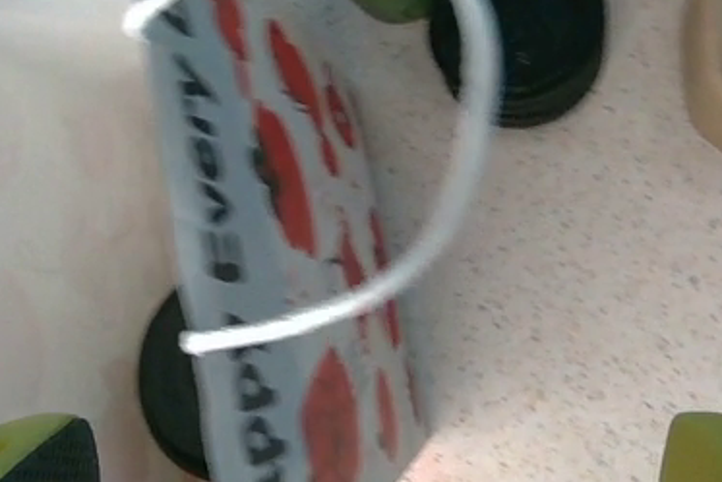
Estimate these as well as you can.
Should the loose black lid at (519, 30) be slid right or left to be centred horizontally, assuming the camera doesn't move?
left

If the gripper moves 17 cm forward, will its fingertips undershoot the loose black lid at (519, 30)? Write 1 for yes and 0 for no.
1

